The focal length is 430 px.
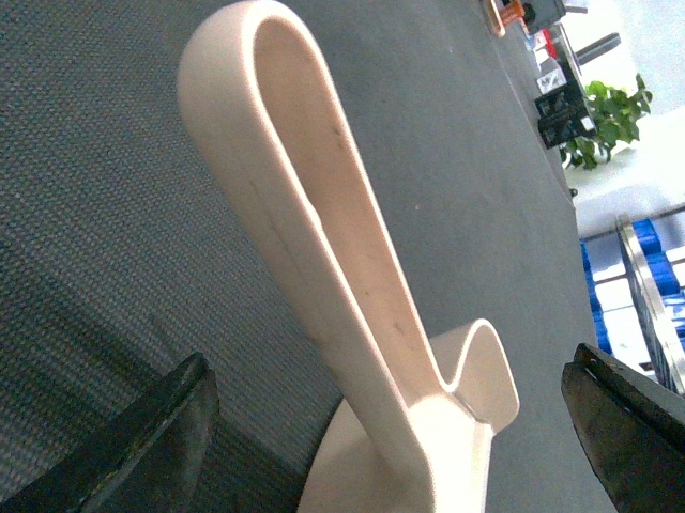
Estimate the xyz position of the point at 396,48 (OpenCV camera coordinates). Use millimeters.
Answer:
(42, -211, 416)

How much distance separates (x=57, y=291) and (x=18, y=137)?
0.04 metres

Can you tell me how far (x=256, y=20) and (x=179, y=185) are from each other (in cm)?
10.8

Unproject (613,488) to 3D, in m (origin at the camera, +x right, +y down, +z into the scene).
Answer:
(0.053, 0.046, 0.087)

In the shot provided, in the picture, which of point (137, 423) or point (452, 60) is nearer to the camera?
point (137, 423)

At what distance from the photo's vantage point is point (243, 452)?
144 millimetres

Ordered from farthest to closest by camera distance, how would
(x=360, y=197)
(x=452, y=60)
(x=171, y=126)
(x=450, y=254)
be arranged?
1. (x=452, y=60)
2. (x=450, y=254)
3. (x=171, y=126)
4. (x=360, y=197)

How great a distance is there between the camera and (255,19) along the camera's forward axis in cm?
6.1

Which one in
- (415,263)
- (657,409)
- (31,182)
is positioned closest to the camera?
(657,409)

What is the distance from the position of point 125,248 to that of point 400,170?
23.6 centimetres

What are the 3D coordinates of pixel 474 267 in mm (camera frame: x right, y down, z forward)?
(114, 3, 404)

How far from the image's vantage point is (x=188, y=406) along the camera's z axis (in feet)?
0.28

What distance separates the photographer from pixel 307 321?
0.261 feet

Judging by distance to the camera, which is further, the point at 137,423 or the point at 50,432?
the point at 50,432

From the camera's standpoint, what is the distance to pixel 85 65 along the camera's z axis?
141mm

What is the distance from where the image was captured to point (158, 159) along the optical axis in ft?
0.50

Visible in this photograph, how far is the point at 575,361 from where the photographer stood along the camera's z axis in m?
0.10

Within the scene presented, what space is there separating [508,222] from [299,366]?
47.4 centimetres

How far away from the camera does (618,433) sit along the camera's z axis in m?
0.08

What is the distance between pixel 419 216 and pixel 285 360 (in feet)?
0.64

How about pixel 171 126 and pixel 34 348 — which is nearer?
pixel 34 348

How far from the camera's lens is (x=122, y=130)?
0.14 meters
